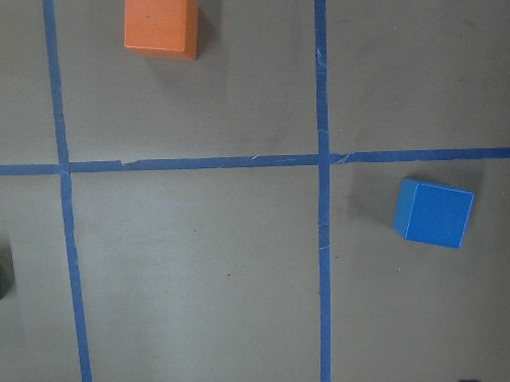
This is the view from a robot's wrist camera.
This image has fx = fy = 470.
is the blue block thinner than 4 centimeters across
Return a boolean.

False

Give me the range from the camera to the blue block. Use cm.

39.1 centimeters.

